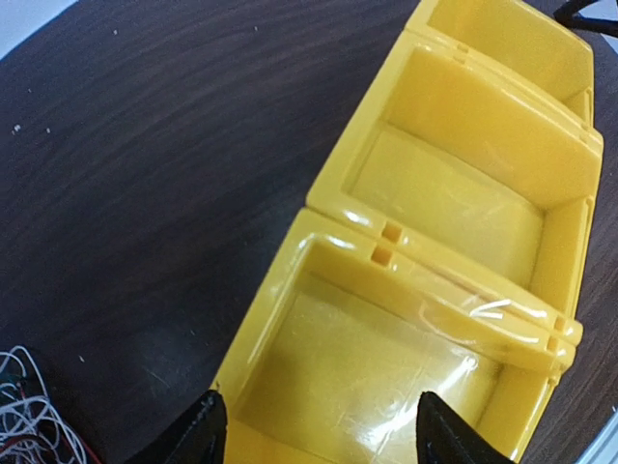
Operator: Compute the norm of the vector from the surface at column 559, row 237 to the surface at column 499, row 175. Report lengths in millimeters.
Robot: 62
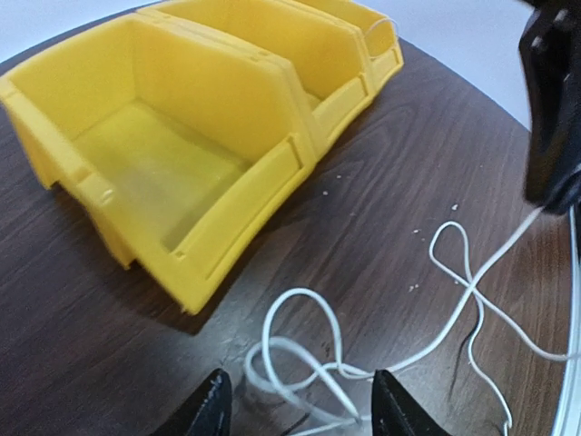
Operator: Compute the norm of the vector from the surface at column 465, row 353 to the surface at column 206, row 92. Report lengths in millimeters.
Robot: 247
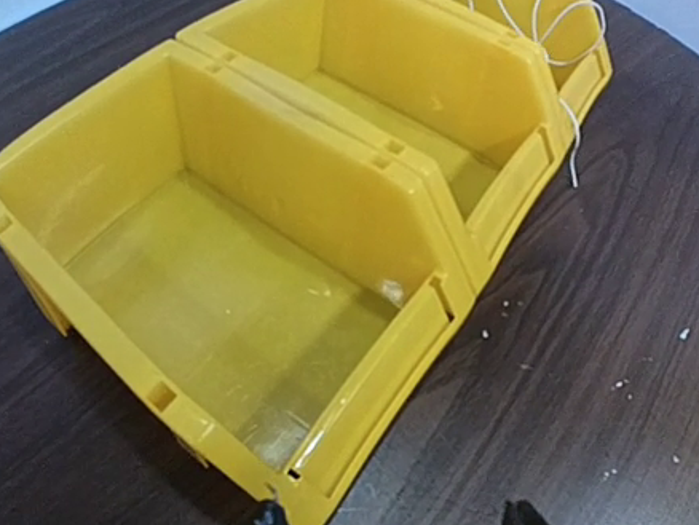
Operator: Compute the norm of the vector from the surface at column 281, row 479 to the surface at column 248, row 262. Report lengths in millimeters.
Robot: 123
